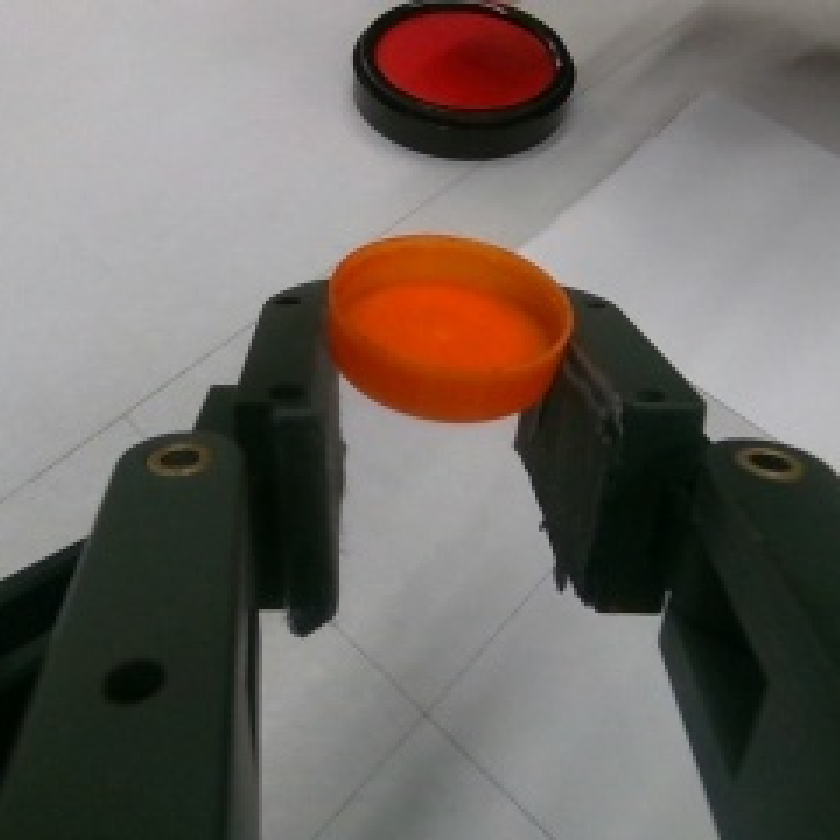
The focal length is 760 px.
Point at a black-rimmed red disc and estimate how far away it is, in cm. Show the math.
Position in the image: (467, 75)
Opposite edges: (358, 78), (572, 78)
Apparent size = 572 - 358 = 214 px
Real size ≈ 6.5 cm
Distance from the camera = focal length × real size / apparent size = 760 × 6.5 / 214 = 23.1 cm
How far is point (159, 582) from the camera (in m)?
0.062
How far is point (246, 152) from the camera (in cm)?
22.2
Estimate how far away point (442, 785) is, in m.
0.130
